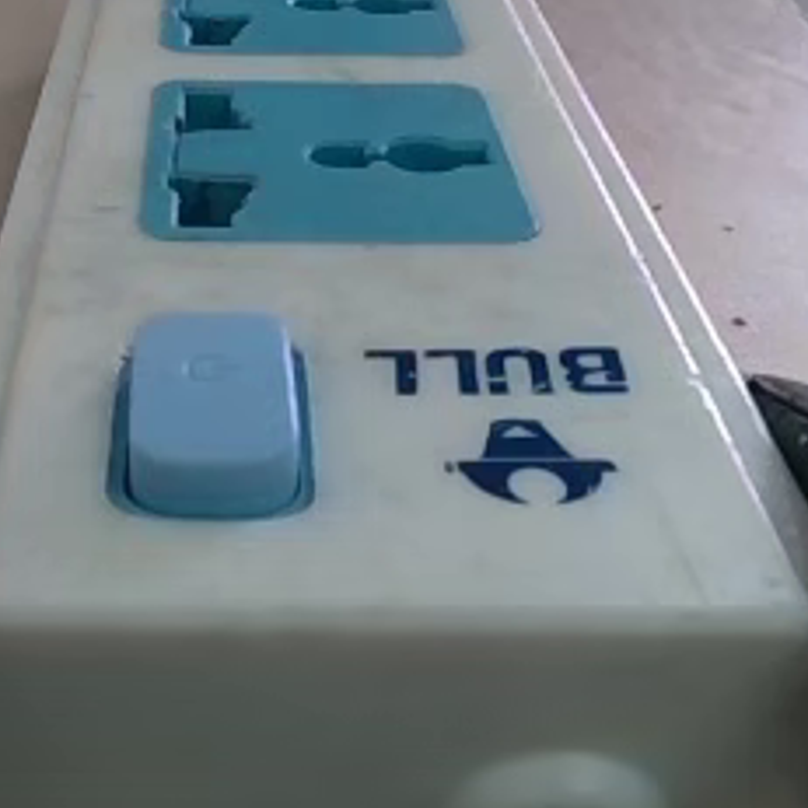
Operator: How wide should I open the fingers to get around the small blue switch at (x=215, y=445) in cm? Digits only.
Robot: 1.2
